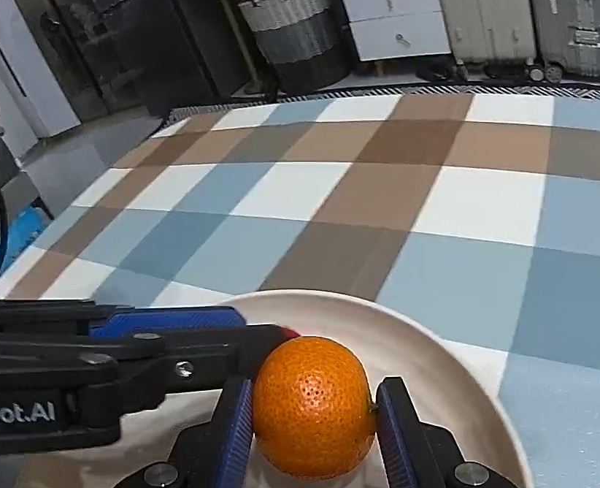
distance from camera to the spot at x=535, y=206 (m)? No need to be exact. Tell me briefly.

The distance from the camera to the spot at x=535, y=206 is 0.23m.

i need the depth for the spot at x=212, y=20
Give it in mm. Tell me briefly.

The camera is separated from the spot at x=212, y=20 by 1958mm.

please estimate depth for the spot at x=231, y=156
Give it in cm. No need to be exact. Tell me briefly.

In this image, the depth of the spot at x=231, y=156 is roughly 40cm.

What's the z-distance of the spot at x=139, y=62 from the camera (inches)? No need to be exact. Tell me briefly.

The spot at x=139, y=62 has a depth from the camera of 87in.

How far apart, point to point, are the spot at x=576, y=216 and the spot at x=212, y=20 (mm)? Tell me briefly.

The distance separating the spot at x=576, y=216 and the spot at x=212, y=20 is roughly 2133mm.

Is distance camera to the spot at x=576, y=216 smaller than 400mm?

Yes.

